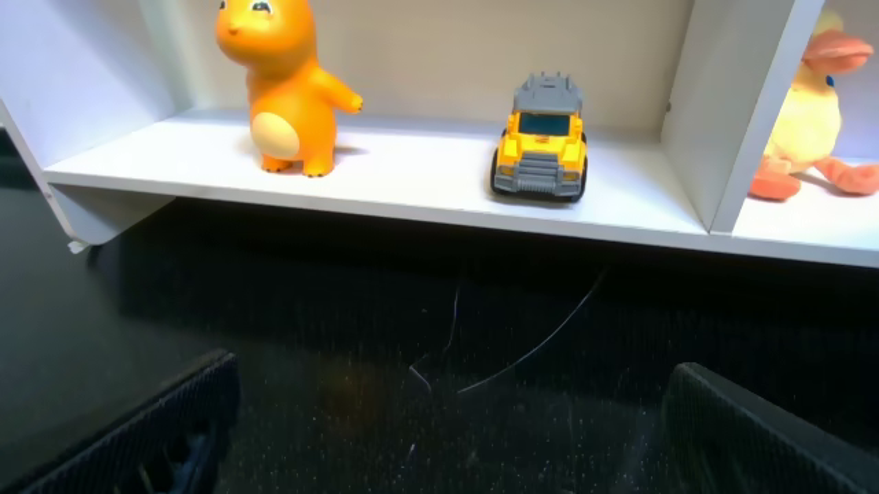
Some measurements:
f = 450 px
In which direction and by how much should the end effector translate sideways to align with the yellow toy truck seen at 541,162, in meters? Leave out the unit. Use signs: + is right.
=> +0.057
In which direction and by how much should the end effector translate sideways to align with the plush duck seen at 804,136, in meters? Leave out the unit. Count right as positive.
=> +0.237
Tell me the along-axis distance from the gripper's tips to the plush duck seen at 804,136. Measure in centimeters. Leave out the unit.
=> 24.5
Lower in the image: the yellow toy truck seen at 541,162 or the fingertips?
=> the fingertips
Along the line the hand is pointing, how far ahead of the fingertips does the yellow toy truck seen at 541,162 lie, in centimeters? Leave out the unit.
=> 20.8
